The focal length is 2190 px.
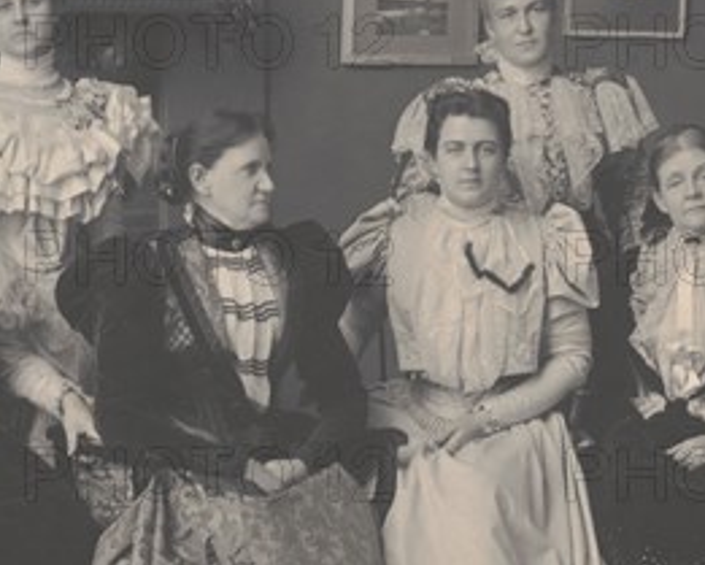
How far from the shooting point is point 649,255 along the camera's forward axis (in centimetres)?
499

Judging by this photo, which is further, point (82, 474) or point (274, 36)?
point (274, 36)

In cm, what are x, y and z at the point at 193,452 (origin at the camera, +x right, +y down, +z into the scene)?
(-32, 34, 435)

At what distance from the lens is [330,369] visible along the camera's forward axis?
14.7 ft

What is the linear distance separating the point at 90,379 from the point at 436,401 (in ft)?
2.44

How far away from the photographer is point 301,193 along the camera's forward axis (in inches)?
218

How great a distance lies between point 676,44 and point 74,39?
63.0 inches

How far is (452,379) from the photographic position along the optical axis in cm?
472

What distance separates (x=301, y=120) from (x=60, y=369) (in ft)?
4.15

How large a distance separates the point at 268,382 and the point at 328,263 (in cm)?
27

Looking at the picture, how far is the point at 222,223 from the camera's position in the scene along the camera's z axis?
4.40 metres

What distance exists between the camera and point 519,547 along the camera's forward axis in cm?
464

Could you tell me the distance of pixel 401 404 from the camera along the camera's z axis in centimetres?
472

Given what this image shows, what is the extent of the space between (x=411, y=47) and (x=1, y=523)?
1810mm

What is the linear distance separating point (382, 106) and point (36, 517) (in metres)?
1.66

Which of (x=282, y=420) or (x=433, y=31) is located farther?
(x=433, y=31)

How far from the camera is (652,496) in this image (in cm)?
480

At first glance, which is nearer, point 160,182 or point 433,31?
point 160,182

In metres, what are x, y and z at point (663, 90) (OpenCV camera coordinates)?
(0.82, -0.51, 5.80)

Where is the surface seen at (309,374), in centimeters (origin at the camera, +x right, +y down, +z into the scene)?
(-9, 19, 449)

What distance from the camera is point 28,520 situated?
435 cm
